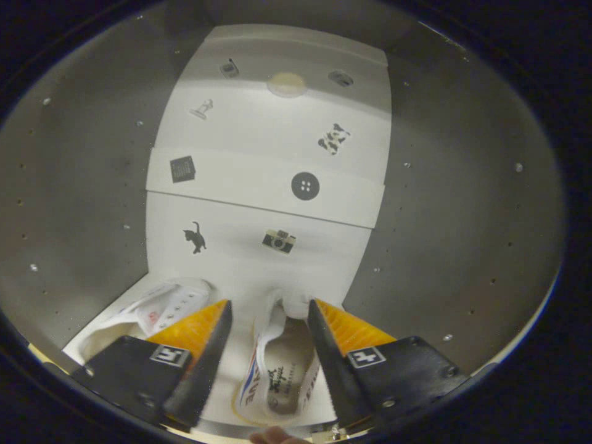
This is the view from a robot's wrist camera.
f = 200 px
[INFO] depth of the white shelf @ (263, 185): 0.250 m
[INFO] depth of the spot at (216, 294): 0.279 m
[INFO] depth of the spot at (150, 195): 0.231 m
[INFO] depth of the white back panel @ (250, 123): 0.229 m
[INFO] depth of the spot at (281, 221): 0.265 m
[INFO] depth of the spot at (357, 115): 0.243 m
